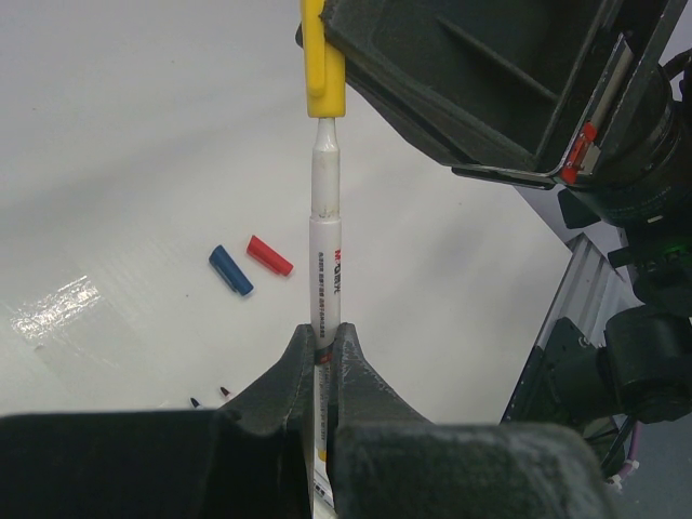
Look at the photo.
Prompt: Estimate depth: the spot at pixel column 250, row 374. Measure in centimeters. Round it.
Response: 29cm

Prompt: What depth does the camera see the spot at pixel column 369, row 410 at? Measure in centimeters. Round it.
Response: 8cm

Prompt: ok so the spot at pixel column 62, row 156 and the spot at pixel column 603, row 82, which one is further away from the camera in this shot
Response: The spot at pixel column 62, row 156

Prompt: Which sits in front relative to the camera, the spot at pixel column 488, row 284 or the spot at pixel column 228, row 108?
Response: The spot at pixel column 228, row 108

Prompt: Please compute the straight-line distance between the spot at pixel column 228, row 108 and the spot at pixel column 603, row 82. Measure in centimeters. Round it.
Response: 34cm

